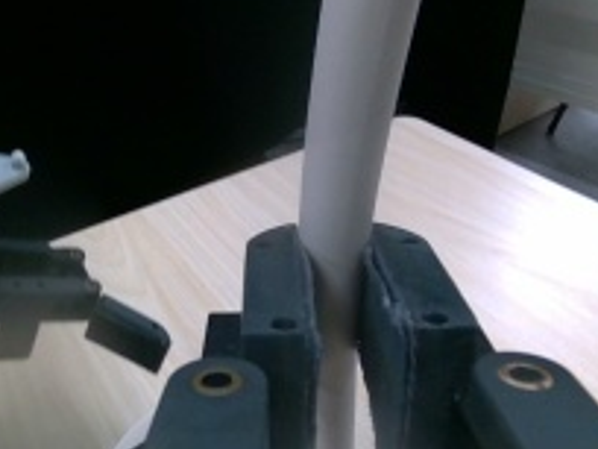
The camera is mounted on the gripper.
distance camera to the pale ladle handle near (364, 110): 8.5 centimetres
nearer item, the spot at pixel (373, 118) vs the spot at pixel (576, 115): the spot at pixel (373, 118)
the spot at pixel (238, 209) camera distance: 56.0 centimetres
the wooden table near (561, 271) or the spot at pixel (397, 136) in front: the wooden table near (561, 271)
